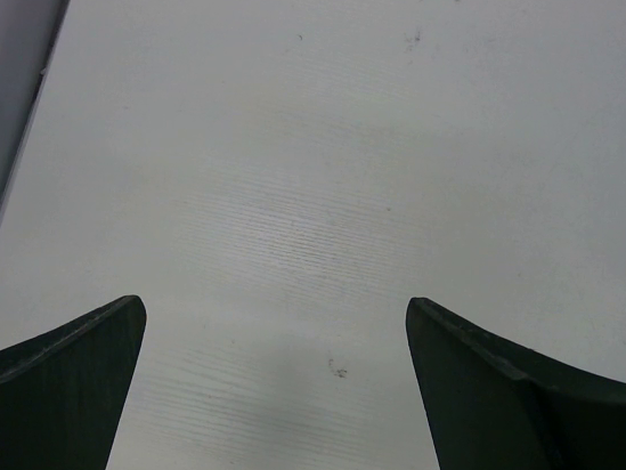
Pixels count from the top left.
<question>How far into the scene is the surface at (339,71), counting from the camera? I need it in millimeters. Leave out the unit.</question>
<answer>362</answer>
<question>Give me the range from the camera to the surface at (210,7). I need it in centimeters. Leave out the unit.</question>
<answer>36.6</answer>
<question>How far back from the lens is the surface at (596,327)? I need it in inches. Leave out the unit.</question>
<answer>13.4</answer>
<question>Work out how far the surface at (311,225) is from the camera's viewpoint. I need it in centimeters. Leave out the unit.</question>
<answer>34.3</answer>
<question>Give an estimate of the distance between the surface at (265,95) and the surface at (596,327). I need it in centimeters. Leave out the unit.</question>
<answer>31.1</answer>
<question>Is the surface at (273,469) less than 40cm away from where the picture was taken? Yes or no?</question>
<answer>Yes</answer>
